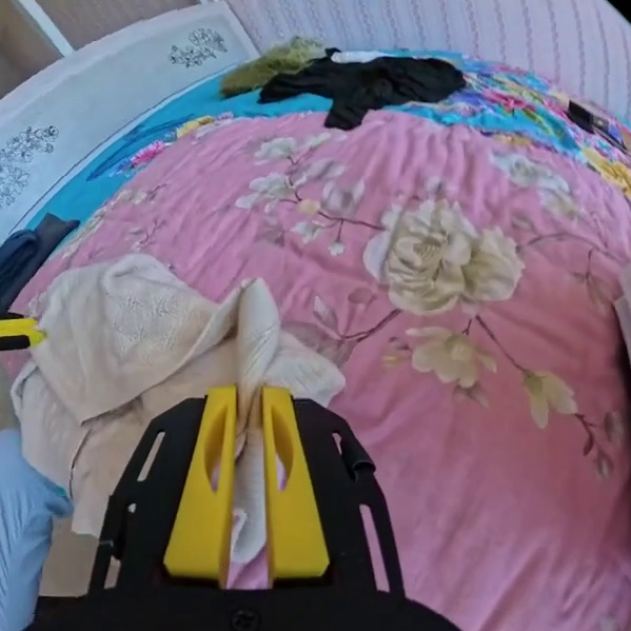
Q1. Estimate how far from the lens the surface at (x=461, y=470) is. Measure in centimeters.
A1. 22.2 centimeters.

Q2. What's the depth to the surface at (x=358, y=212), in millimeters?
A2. 451 millimeters.

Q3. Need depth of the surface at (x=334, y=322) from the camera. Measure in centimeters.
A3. 33.7 centimeters.

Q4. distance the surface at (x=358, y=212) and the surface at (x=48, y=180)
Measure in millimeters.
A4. 1402 millimeters.

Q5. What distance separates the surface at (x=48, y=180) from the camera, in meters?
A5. 0.939 meters.

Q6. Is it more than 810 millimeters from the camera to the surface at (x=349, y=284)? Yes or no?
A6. No.

